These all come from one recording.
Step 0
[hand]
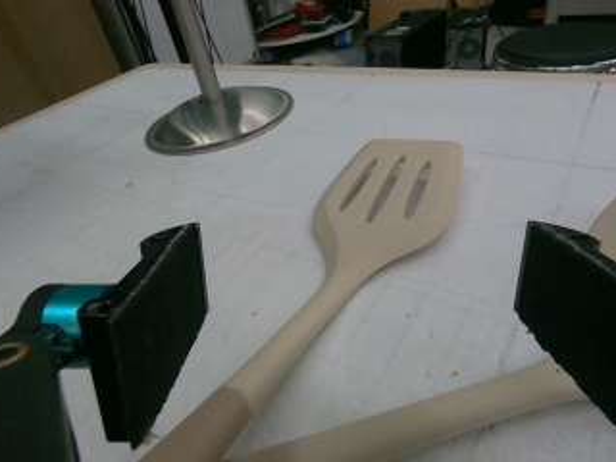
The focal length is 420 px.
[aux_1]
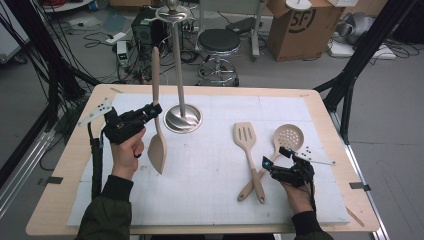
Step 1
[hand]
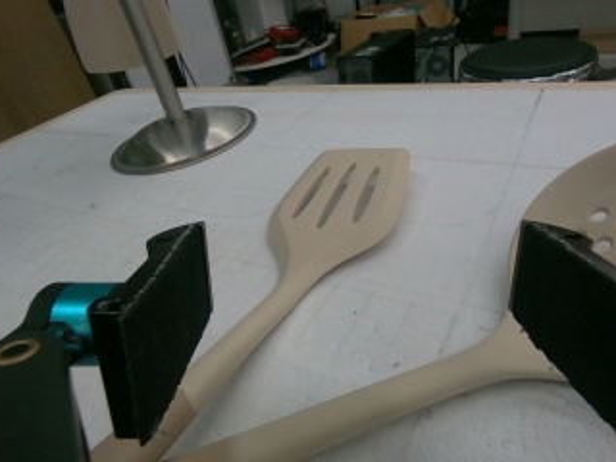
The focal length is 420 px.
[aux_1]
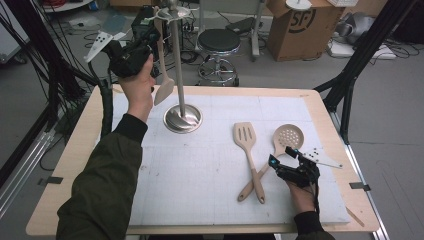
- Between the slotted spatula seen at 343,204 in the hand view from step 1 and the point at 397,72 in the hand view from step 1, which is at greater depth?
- the point at 397,72 in the hand view from step 1
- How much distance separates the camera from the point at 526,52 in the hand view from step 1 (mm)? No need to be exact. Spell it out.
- one thousand forty-nine millimetres
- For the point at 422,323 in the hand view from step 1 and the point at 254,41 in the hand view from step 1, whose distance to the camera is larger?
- the point at 254,41 in the hand view from step 1
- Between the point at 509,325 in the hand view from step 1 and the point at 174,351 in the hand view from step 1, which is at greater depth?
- the point at 509,325 in the hand view from step 1
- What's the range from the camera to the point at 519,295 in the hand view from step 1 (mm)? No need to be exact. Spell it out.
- ninety-seven millimetres
